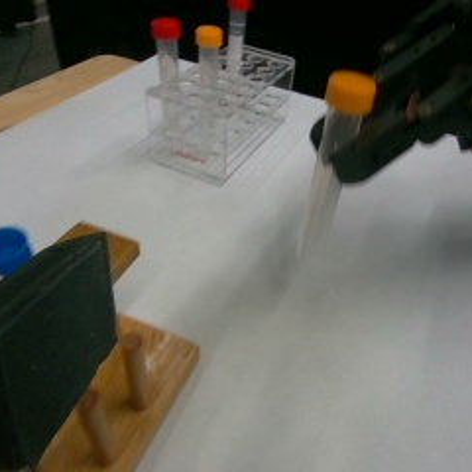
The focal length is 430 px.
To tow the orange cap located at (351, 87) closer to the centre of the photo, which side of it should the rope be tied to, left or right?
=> left
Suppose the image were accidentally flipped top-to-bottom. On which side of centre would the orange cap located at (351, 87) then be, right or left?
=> right
